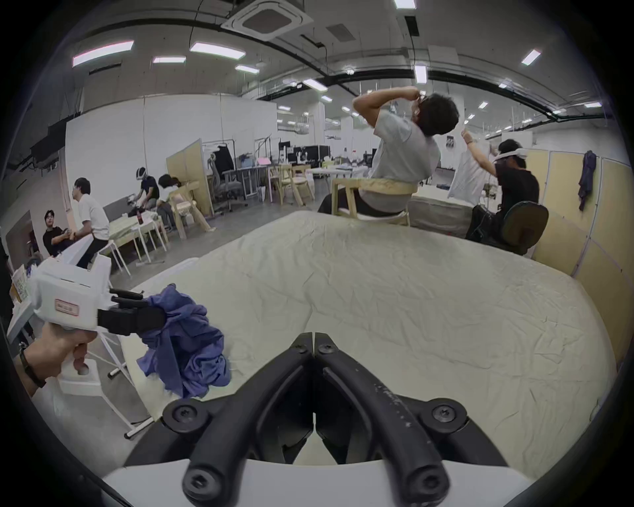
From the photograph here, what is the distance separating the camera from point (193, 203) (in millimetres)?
2164

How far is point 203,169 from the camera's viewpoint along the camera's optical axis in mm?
2504

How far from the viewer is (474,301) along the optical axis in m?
0.409

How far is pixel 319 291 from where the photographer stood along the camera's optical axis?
511 mm

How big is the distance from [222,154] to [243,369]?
4.276 metres

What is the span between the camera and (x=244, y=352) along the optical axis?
1.128ft

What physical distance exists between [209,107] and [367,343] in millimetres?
5809

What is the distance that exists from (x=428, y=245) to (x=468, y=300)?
355 millimetres

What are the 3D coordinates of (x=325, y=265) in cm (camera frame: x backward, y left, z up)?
(-62.3, -2.5, -3.8)

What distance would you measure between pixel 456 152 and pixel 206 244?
6713 mm

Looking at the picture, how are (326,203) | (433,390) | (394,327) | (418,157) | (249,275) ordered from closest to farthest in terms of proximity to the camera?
(433,390), (394,327), (249,275), (418,157), (326,203)

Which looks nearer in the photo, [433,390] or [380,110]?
[433,390]

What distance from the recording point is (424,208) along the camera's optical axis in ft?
5.292

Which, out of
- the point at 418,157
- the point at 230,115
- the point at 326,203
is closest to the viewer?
the point at 418,157

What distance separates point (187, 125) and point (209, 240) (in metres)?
3.586

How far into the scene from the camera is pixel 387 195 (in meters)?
1.008

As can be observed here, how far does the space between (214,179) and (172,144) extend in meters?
1.859

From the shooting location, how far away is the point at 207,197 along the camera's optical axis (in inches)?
105.60

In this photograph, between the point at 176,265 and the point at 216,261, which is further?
the point at 176,265

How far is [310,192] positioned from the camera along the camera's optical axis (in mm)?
3512

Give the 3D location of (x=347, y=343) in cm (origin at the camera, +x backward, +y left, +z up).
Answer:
(-35.9, -6.2, -18.7)

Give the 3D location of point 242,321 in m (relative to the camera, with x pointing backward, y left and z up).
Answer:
(-0.420, 0.186, -0.166)

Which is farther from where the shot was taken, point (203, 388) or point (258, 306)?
point (258, 306)
